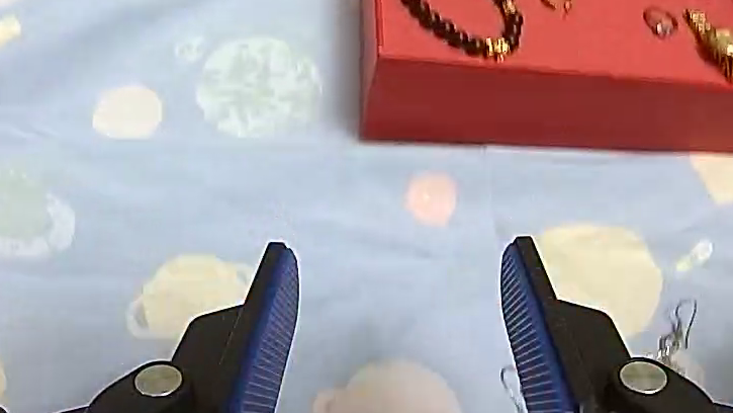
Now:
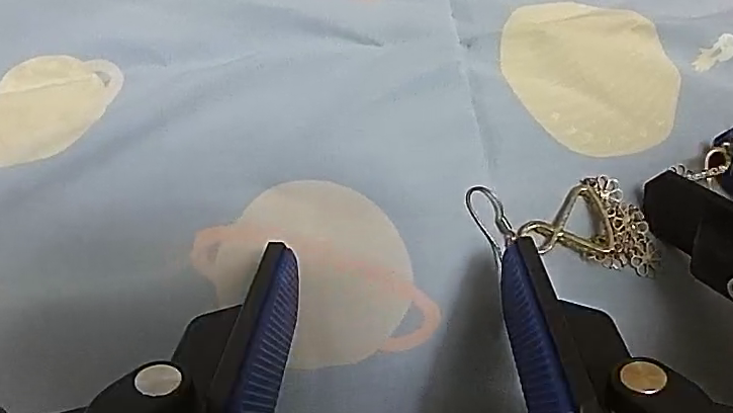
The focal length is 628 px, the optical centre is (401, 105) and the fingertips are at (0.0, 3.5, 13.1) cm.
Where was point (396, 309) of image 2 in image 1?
out of view
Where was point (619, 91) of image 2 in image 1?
[614, 293]
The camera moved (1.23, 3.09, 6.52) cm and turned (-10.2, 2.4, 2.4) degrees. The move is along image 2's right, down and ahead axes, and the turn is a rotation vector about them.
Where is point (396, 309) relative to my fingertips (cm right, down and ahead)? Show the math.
Match in image 1: out of view, so can't triangulate
Estimated depth ≈ 12.7 cm
Right of the camera ≈ -0.1 cm
Down from the camera ≈ 4.3 cm
From the fingertips = (right, down, depth) - fingertips = (-0.1, 4.3, 12.7) - (0.0, 3.5, 13.1) = (-0.1, 0.8, -0.4) cm
Would the fingertips close on that exact spot? yes
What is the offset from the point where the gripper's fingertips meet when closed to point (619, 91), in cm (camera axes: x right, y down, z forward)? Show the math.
Match in image 1: (614, 293)
Lens distortion: too large to triangulate
Estimated depth ≈ 16.4 cm
Right of the camera ≈ 5.9 cm
Down from the camera ≈ -0.4 cm
From the fingertips = (right, down, depth) - fingertips = (5.9, -0.4, 16.4) - (0.0, 3.5, 13.1) = (5.9, -3.9, 3.3) cm
Would the fingertips close on that exact spot? no
